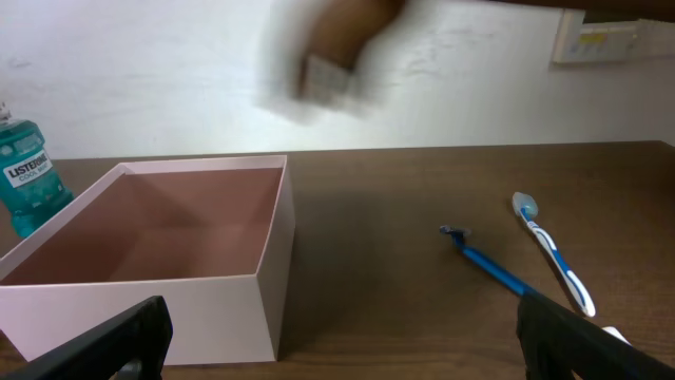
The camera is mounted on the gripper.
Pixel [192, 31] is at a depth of 53.7 cm.
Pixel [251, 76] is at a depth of 57.1 cm.
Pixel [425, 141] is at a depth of 62.4 cm.
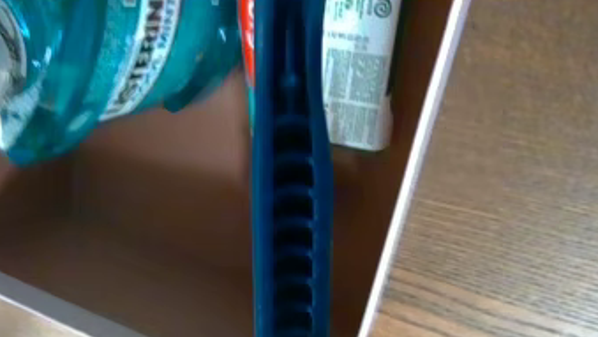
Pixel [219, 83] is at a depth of 27.1 cm.
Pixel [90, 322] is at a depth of 24.0 cm.
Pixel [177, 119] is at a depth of 29.6 cm.
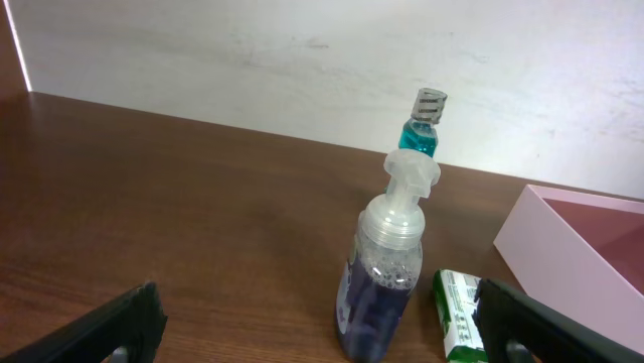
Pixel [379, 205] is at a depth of 23.1 cm.
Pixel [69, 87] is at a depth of 60.8 cm.
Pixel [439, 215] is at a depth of 46.5 cm.
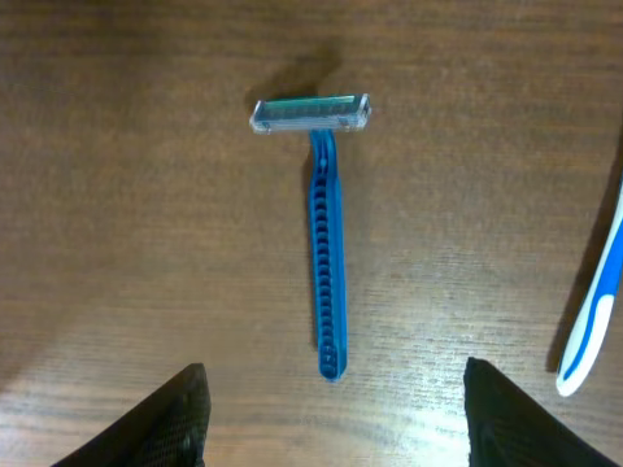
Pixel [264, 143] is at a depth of 16.5 cm.
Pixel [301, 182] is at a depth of 16.8 cm.
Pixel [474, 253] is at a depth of 17.4 cm.
